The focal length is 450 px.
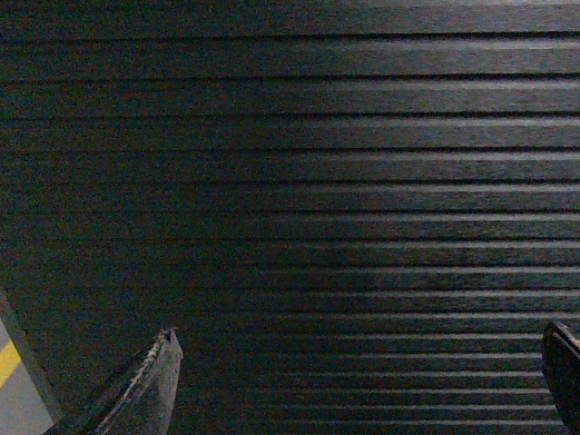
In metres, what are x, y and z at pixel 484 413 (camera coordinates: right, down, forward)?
(0.171, 0.173, 0.375)

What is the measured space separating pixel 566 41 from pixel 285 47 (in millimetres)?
158

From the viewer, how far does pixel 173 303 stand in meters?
0.344

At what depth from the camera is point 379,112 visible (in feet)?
0.899

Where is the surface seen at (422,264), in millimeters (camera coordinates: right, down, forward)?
(95, 34, 315)

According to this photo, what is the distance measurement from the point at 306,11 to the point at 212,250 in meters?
0.169

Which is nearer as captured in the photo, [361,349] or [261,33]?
[261,33]

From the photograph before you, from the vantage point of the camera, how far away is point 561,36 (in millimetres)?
247

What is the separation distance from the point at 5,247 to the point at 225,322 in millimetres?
167

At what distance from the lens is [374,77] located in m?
0.264

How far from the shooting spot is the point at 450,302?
327 mm

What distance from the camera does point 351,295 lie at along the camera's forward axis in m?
0.331

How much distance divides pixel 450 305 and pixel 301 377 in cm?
13.8

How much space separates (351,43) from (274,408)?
0.304 meters

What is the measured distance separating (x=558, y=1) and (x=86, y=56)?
26.4 centimetres

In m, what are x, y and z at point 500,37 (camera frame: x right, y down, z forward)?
(0.118, -0.101, 0.249)

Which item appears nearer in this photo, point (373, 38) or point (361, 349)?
point (373, 38)

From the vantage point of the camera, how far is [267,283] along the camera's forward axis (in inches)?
13.08

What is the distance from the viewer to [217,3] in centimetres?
25.1

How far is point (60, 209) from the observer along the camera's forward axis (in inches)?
12.61
